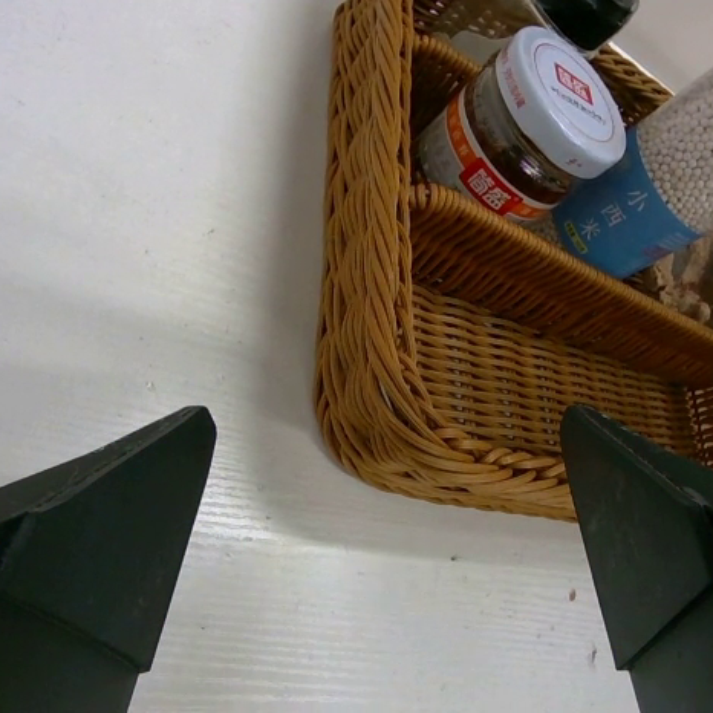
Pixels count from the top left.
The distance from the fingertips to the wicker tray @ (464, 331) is 13.9 cm.
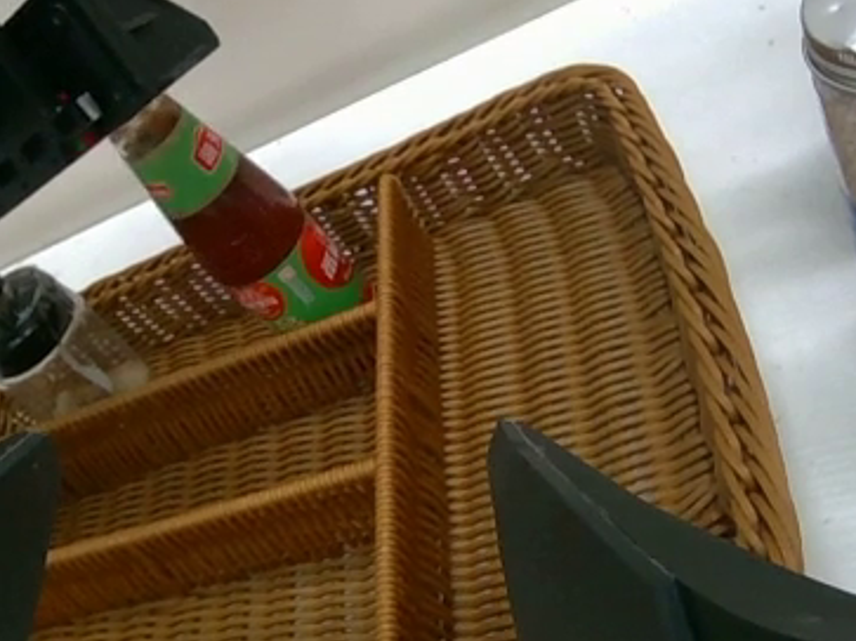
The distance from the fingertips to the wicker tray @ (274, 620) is 26.9 cm.
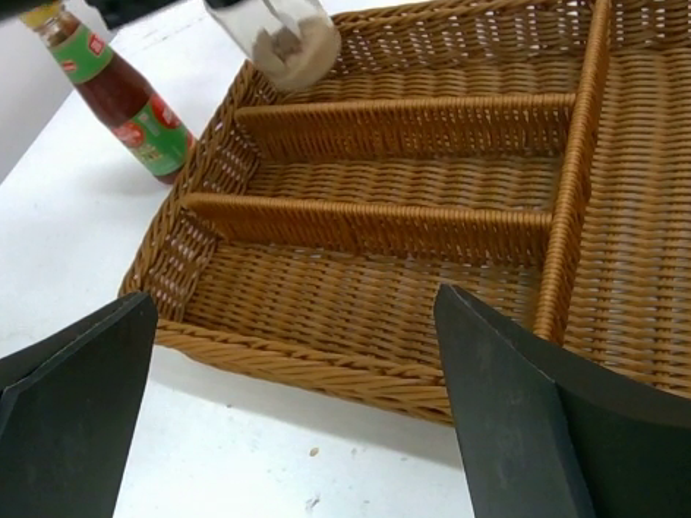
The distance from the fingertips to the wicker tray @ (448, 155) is 28.0 cm.
